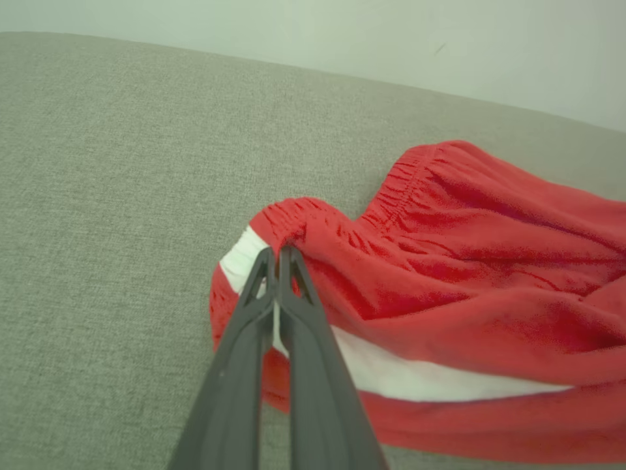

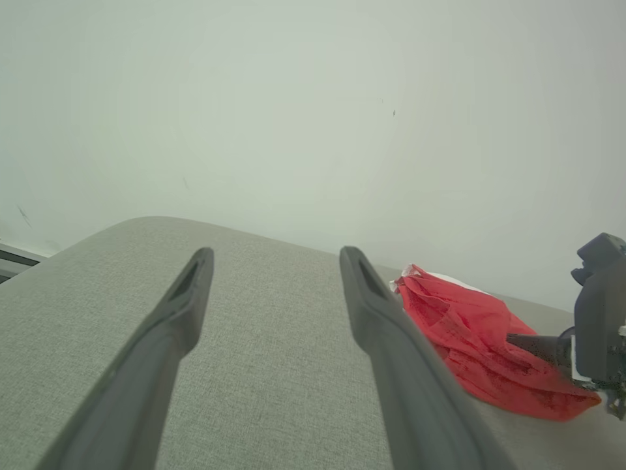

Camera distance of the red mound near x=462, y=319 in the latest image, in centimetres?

approx. 33.1cm

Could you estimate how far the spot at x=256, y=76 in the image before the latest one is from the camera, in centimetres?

approx. 30.1cm

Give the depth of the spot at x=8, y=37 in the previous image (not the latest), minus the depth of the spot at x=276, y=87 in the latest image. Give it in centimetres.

-33.9cm

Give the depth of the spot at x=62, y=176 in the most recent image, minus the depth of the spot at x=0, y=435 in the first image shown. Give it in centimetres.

61.7cm

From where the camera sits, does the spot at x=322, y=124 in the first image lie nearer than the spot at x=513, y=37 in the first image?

yes

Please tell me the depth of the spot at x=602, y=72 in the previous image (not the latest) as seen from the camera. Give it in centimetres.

approx. 54.2cm

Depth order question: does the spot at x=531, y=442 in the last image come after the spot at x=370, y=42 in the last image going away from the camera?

no

